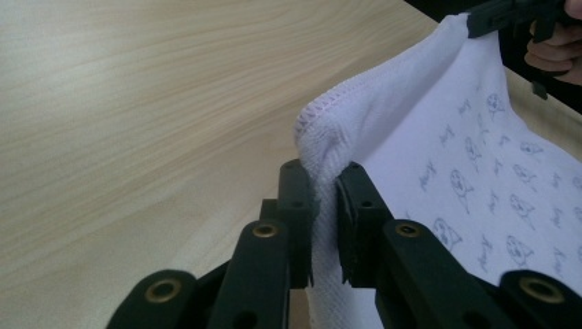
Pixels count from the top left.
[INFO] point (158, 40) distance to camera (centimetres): 22.5
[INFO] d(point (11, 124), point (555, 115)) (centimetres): 56.7
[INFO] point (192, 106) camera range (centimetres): 19.5
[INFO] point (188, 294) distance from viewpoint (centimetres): 5.5
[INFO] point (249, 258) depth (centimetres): 6.1
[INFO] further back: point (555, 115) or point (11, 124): point (555, 115)
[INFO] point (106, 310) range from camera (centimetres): 11.6
